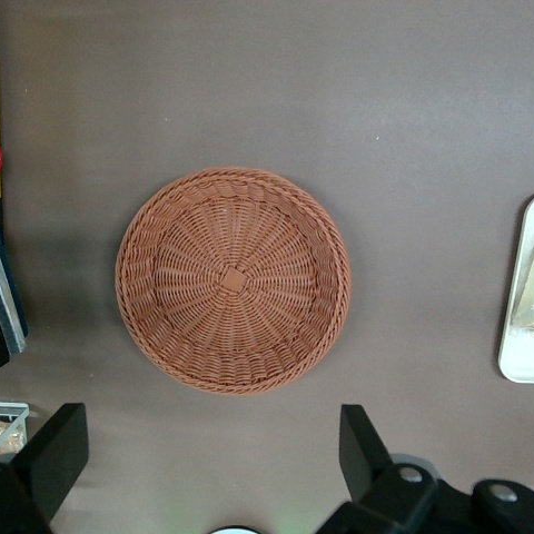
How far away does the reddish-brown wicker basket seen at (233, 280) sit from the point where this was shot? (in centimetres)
57.5 cm
